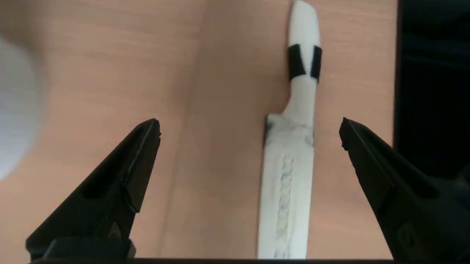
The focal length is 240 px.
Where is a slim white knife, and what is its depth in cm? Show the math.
Location: (289, 169)
Opposite edges: (265, 128), (313, 131)
Size in the image = √((313 - 265)² + (131 - 128)²) = 48 px
True size ≈ 4.9 cm
Depth = focal length × true size / size in the image = 240 × 4.9 / 48 = 24.5 cm
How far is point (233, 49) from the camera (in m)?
0.266
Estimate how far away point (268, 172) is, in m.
0.228
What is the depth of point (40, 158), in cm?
23.2
